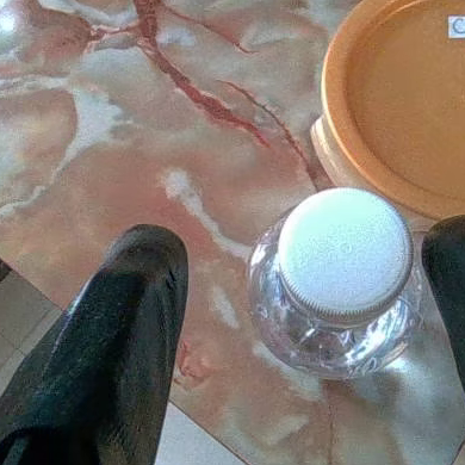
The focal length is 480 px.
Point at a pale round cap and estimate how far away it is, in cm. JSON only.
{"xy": [343, 241], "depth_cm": 9.8}
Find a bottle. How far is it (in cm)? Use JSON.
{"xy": [335, 278], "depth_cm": 9.7}
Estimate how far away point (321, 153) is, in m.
0.207
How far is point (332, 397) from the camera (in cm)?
20.7
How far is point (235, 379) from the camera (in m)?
0.212
